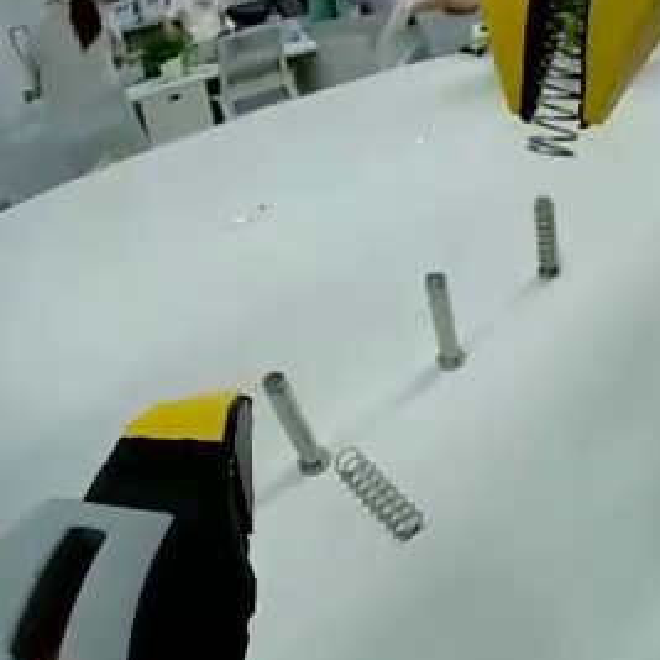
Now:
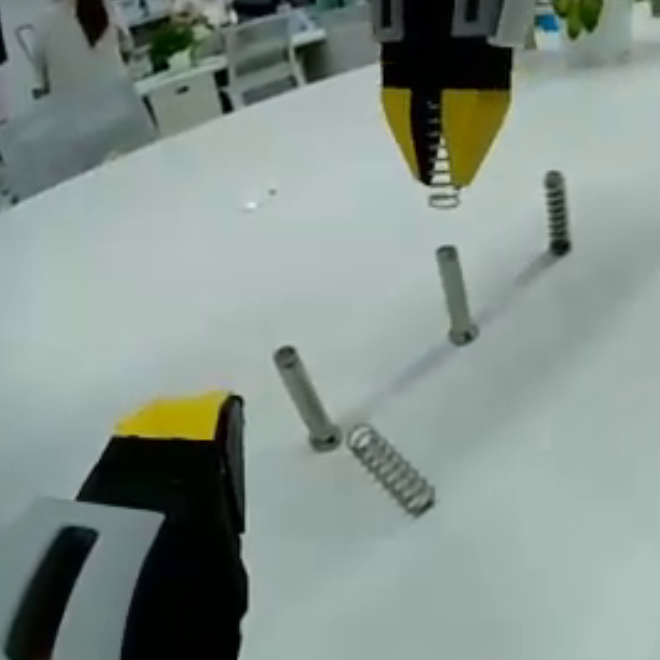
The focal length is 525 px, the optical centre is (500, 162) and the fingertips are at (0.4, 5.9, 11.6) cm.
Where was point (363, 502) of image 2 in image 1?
[351, 526]
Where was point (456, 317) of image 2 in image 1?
[444, 343]
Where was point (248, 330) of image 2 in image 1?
[237, 347]
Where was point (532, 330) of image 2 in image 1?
[521, 355]
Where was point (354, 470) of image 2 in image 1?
[342, 494]
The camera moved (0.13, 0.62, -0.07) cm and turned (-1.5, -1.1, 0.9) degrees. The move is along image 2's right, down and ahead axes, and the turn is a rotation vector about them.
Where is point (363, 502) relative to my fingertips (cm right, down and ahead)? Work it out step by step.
Same point in image 1: (351, 526)
Lens distortion: too large to triangulate
Depth by eye ≈ 18.4 cm
Right of the camera ≈ -5.8 cm
Down from the camera ≈ 14.5 cm
From the fingertips = (right, down, depth) - fingertips = (-5.8, 14.5, 18.4) - (0.4, 5.9, 11.6) = (-6.2, 8.6, 6.8) cm
Would closing now pinch that exact spot? no
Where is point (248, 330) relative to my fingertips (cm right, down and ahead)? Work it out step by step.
Same point in image 1: (237, 347)
Lens distortion: too large to triangulate
Depth by eye ≈ 31.4 cm
Right of the camera ≈ -17.1 cm
Down from the camera ≈ 11.4 cm
From the fingertips = (right, down, depth) - fingertips = (-17.1, 11.4, 31.4) - (0.4, 5.9, 11.6) = (-17.5, 5.5, 19.8) cm
Would closing now pinch that exact spot? no
